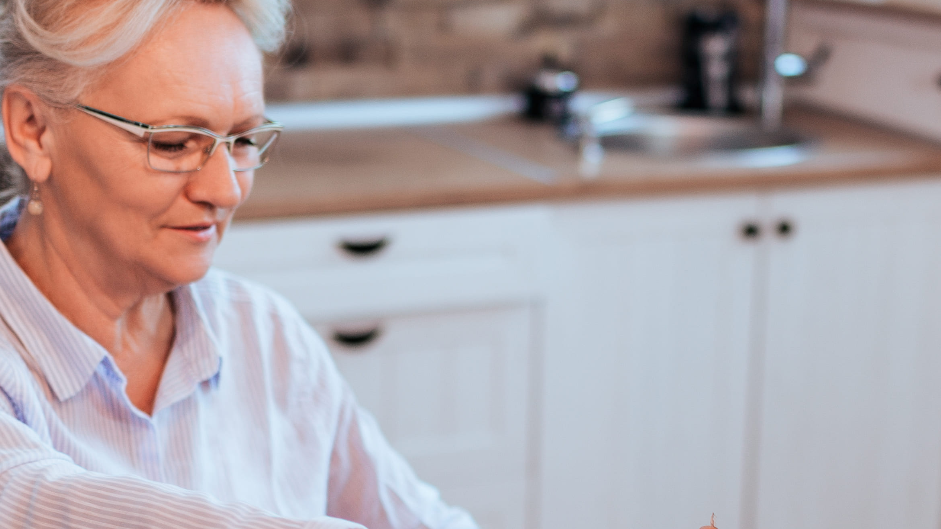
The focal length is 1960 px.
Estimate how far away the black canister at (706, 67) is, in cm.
426.2
